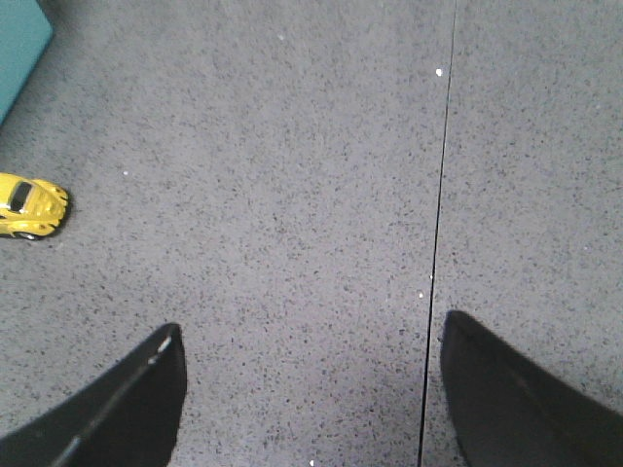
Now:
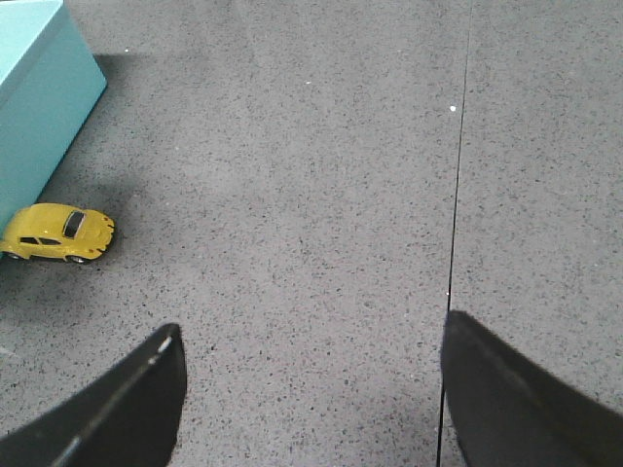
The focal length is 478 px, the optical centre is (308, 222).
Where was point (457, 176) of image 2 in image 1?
[442, 149]
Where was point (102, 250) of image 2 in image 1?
[55, 225]
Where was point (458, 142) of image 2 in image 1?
[445, 111]
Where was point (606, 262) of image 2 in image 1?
[596, 245]
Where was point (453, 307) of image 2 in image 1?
[436, 293]
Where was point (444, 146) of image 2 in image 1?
[429, 115]
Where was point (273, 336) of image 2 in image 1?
[245, 322]
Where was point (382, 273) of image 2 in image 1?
[362, 255]
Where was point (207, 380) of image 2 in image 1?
hidden
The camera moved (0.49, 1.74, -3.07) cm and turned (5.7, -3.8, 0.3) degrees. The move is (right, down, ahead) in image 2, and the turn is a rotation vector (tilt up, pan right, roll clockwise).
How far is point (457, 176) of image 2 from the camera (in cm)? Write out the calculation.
In image 1: (442, 149)
Lens distortion: small
Without the rotation = (442, 149) rotated by (-5.7, 3.8, -0.3) degrees = (475, 195)
Parallax in y = 195 - 176 = 19 px
Pixels from centre = 195 - 222 = -27 px
Depth = (focal length * move down - pixels from centre * move ahead) / parallax = (478 * 1.74 - (-27) * (-3.07)) / 19 = (831.72 - 82.89) / 19 = 748.83 / 19 = 39.4 cm
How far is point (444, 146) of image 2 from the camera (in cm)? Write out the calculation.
In image 1: (429, 115)
Lens distortion: small
Without the rotation = (429, 115) rotated by (-5.7, 3.8, -0.3) degrees = (461, 162)
Parallax in x = 461 - 444 = 17 px
Pixels from centre = 461 - 308 = 153 px
Depth = (focal length * move right - pixels from centre * move ahead) / parallax = (478 * 0.49 - 153 * (-3.07)) / 17 = (234.22 - (-469.71)) / 17 = 703.93 / 17 = 41.4 cm
